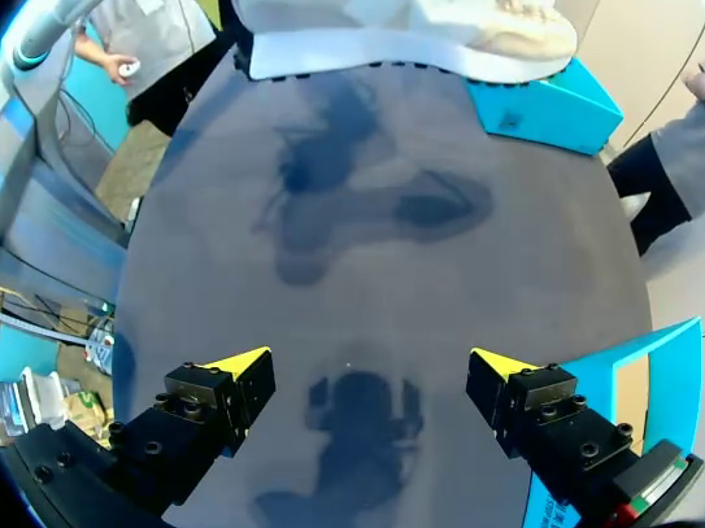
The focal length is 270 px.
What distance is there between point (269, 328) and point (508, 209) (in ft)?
1.235

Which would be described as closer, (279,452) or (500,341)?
(279,452)

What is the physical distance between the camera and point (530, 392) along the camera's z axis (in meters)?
0.062

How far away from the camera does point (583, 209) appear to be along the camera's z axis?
35.7 cm

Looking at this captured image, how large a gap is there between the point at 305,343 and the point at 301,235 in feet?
0.460

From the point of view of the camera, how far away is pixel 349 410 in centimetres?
28.4

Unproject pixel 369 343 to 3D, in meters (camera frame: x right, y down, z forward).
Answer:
(0.019, 0.092, 0.310)

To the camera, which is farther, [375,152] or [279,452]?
[375,152]

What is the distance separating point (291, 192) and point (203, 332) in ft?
0.769

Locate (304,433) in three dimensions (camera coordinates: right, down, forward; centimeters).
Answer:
(-6.0, 20.1, 27.5)

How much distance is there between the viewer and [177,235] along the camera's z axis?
0.371 meters

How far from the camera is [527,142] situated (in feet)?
1.345

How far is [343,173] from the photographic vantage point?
0.392 m

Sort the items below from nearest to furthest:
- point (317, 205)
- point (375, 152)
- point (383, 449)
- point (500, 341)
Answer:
point (383, 449) < point (500, 341) < point (317, 205) < point (375, 152)

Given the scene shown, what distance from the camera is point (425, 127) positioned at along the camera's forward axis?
1.381 ft

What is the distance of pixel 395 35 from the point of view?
0.127m

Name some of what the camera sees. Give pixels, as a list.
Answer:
- shoe [392, 13]

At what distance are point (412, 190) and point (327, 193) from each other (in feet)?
0.398
